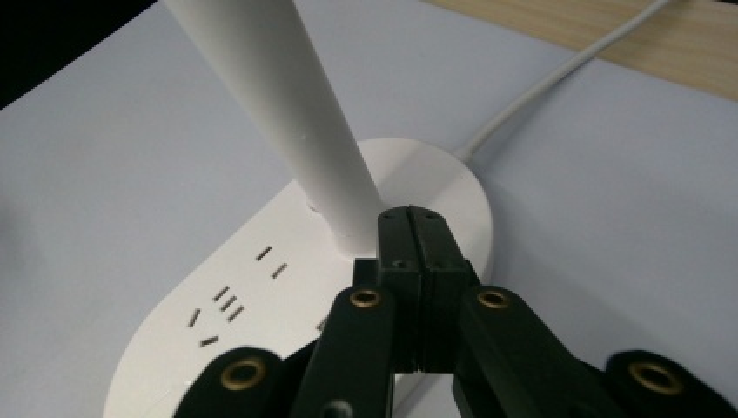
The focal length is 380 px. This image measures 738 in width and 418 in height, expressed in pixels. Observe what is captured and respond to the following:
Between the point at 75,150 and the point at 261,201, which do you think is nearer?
the point at 261,201

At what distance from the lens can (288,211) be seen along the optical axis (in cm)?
17.1

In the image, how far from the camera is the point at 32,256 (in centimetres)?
25.2

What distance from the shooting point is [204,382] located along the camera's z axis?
5.5cm

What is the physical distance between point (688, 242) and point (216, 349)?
18.9 centimetres

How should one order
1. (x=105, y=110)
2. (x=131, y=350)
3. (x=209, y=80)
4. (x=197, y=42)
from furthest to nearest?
(x=105, y=110), (x=209, y=80), (x=131, y=350), (x=197, y=42)

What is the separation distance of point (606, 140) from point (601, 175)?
0.020 metres

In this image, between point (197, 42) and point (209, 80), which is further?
point (209, 80)

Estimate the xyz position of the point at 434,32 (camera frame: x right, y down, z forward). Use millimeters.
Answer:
(45, -119, 251)

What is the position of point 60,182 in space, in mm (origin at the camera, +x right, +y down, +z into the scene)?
(-236, -22, 287)

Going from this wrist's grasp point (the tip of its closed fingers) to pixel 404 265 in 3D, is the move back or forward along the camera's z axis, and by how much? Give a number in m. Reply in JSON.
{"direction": "back", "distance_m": 0.032}

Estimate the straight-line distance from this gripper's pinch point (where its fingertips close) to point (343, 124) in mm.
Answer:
36

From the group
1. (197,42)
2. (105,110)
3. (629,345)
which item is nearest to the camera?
(197,42)

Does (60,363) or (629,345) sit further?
(60,363)

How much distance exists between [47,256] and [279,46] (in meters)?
0.267

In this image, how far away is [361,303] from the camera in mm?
69

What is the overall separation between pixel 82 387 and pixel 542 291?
0.227 metres

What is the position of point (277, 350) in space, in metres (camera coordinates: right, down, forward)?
(-0.033, 0.052, 0.139)

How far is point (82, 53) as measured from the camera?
16.38 inches

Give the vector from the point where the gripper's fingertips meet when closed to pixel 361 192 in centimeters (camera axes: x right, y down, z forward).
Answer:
(-1.1, -1.4, 0.9)

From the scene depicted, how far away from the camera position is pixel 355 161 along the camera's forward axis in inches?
4.45

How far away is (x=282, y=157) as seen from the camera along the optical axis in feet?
0.342

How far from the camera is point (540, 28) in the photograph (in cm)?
24.2

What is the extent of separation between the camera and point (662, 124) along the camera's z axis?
0.571 ft

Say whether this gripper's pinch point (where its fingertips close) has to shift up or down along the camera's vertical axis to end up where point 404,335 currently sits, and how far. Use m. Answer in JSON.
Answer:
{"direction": "down", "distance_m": 0.018}

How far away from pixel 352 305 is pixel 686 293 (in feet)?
0.461

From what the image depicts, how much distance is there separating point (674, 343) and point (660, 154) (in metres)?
0.084
